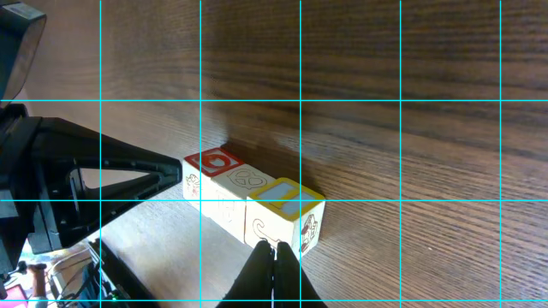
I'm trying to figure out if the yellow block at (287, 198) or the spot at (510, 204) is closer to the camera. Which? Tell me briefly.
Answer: The spot at (510, 204), by the look of it.
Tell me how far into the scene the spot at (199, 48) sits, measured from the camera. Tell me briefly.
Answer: Roughly 18.5 cm.
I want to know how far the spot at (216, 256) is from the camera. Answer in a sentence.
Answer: That's 24.7 cm.
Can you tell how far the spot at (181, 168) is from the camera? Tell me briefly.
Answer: 19.2 cm.
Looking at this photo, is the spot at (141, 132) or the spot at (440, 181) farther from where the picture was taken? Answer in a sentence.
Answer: The spot at (141, 132) is the farther one.
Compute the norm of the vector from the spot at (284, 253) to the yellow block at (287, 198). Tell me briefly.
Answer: 6.2 cm
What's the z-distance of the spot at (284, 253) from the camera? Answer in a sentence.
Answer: The depth is 8.1 cm.
